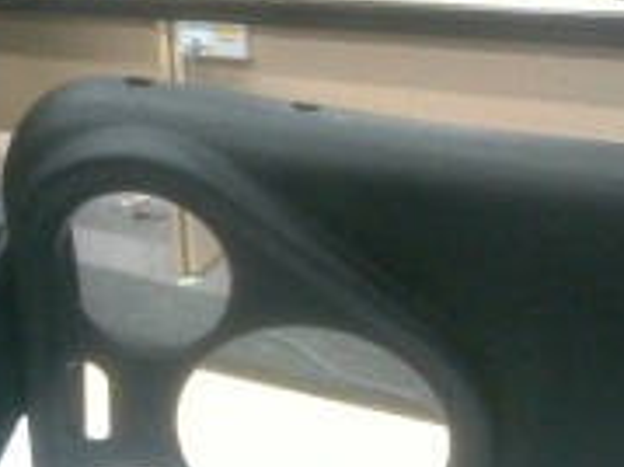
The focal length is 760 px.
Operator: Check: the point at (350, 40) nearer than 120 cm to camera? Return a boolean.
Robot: False
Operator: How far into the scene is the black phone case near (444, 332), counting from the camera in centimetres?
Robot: 8.0 cm
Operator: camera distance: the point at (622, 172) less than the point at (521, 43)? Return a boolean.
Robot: True
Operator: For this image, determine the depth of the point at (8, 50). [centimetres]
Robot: 186.3 cm
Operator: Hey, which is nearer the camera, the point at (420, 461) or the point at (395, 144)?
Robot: The point at (395, 144)
